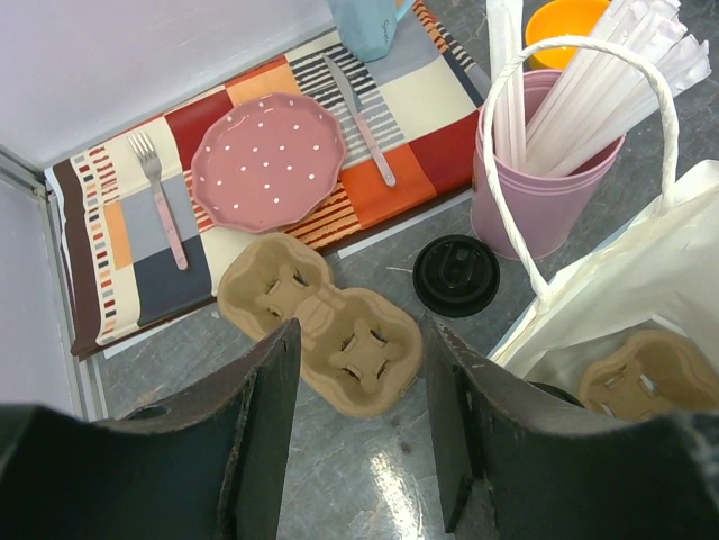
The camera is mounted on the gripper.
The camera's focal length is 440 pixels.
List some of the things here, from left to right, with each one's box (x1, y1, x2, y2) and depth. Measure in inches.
colorful patterned placemat: [46, 2, 485, 358]; 21.6 in
pink handled fork: [129, 132, 189, 270]; 23.5 in
pink polka dot plate: [191, 93, 346, 233]; 21.5 in
brown cardboard cup carrier: [218, 233, 422, 417]; 17.3 in
pink handled knife: [325, 55, 397, 188]; 22.3 in
light blue pitcher: [328, 0, 413, 62]; 20.7 in
black plastic cup lid: [413, 235, 500, 317]; 17.6 in
pink bucket: [471, 70, 625, 260]; 14.1 in
white paper bag: [484, 37, 719, 392]; 11.3 in
white wrapped straw: [486, 0, 526, 169]; 12.2 in
brown cardboard cup carrier: [579, 330, 719, 421]; 14.4 in

